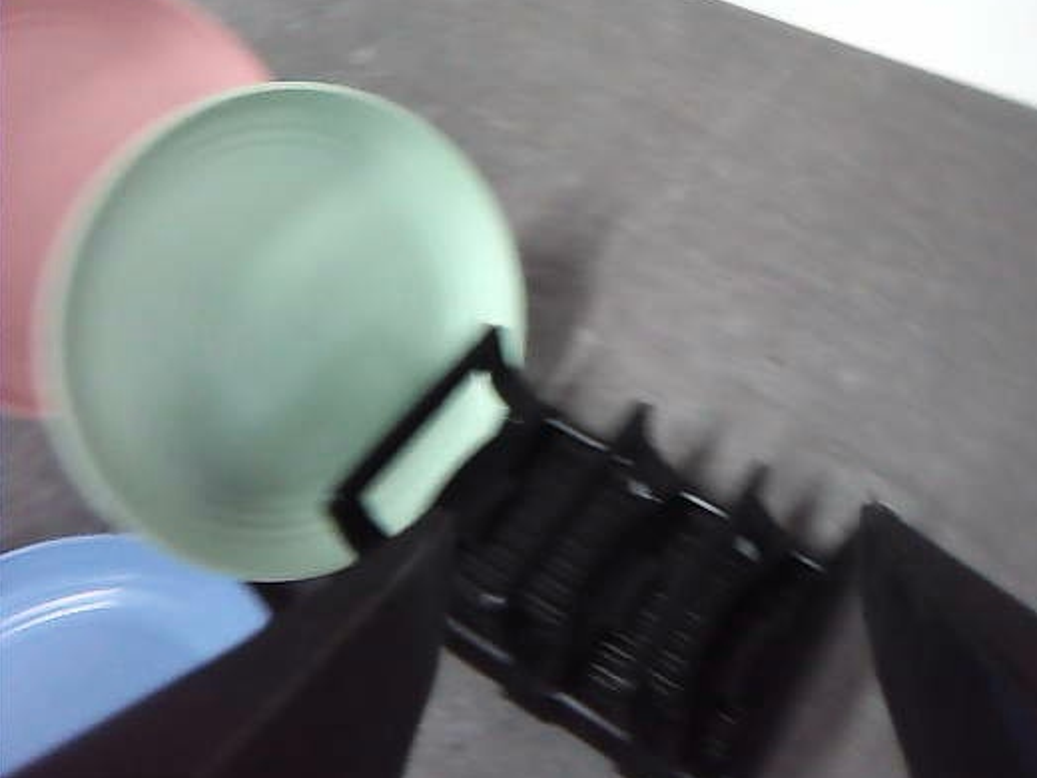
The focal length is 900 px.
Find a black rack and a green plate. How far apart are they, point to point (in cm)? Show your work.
Black rack: at (607, 573), depth ≈ 37.7 cm
Green plate: at (292, 254), depth ≈ 38.2 cm
Offset in the image plane ≈ 18.9 cm
Depth offset = 38.2 - 37.7 = 0.5 cm
Total distance = √(offset in the image plane² + depth offset²) = √(18.9² + 0.5²) = 18.9 cm
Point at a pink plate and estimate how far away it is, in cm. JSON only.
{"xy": [106, 50], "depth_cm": 42.5}
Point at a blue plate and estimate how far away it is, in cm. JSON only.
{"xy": [106, 619], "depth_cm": 37.3}
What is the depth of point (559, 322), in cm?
49.1
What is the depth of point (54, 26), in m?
0.408
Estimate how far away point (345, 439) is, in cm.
39.9
